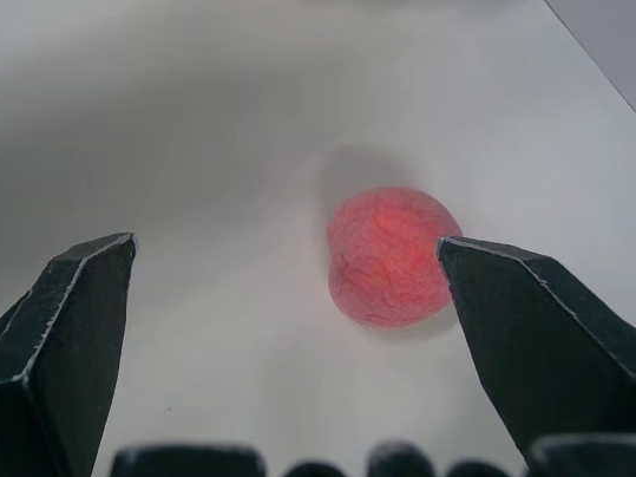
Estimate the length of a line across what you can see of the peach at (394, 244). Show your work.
Real size ~ 5.5 cm
Edges: (394, 187), (394, 327)
Size in the image = 327 - 187 = 140 px
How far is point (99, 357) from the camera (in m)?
0.077
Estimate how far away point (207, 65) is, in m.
0.234
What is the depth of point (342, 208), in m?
0.198
